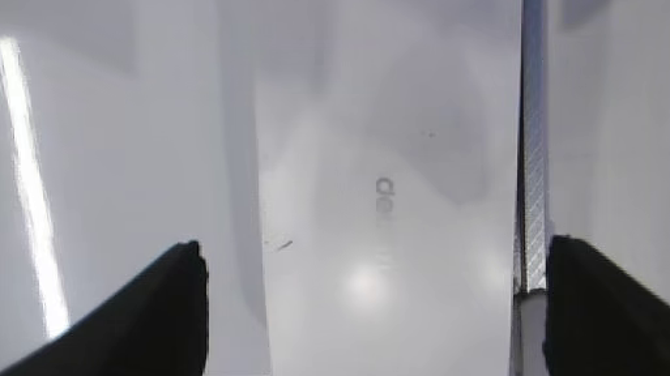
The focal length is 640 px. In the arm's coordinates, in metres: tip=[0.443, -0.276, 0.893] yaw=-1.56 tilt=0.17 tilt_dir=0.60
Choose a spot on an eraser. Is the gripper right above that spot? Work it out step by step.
Eraser: pixel (385, 184)
Going straight down, the gripper lands at: (386, 196)
Error right in the image: about 0.000 m
Error up in the image: about 0.004 m
Image right, in the arm's axes = (cos(yaw), sin(yaw)) = (cos(-1.56), sin(-1.56)) = (0.011, -1.000)
Image up, in the arm's axes = (-sin(yaw), cos(yaw)) = (1.000, 0.011)
Move = error right * image right + error up * image up = 0.000 * (0.011, -1.000) + 0.004 * (1.000, 0.011) = (0.004, 0.000) m
Target = tip + move = (0.443, -0.276) + (0.004, 0.000) = (0.447, -0.276) m
Distance to move = sqrt(0.004^2 + 0.000^2) = 0.004 m
Lined up (within 0.02 m)? 0.004 < 0.02, so yes
